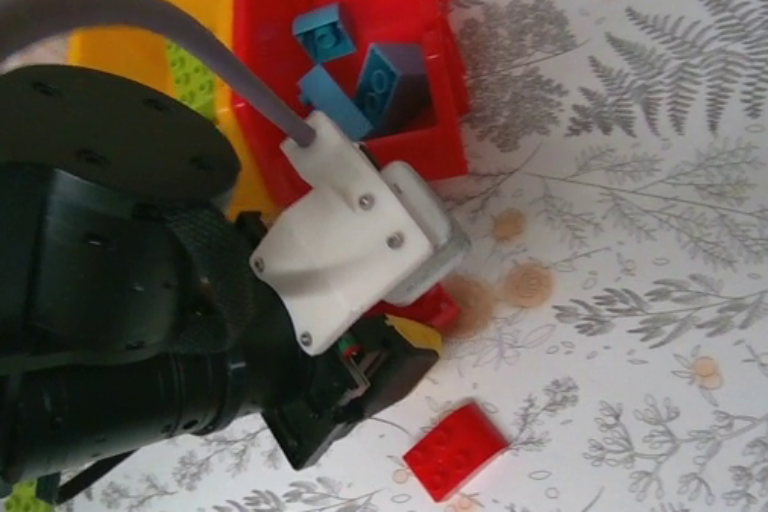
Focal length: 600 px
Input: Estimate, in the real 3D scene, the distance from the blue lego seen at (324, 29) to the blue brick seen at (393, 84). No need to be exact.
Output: 8 cm.
